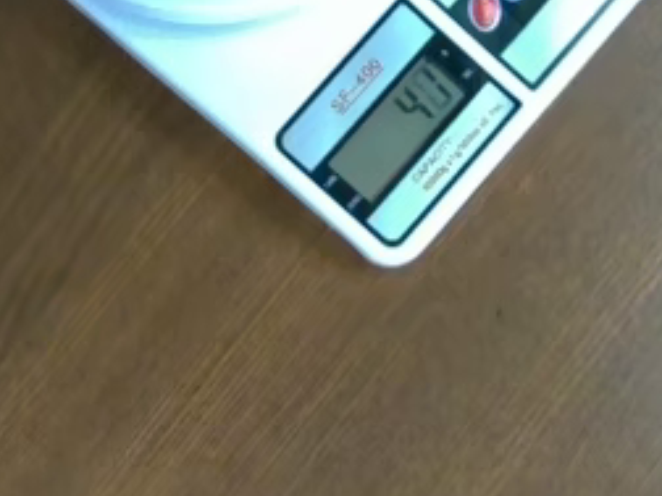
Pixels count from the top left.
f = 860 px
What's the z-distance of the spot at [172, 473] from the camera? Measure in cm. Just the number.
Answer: 29.1
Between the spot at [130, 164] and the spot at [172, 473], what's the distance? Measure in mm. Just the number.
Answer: 112
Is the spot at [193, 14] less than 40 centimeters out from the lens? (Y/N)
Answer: Y.
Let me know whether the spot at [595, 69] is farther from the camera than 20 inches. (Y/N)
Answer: N.
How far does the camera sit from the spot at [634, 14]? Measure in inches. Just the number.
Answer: 12.6
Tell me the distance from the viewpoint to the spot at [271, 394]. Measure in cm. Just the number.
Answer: 29.6
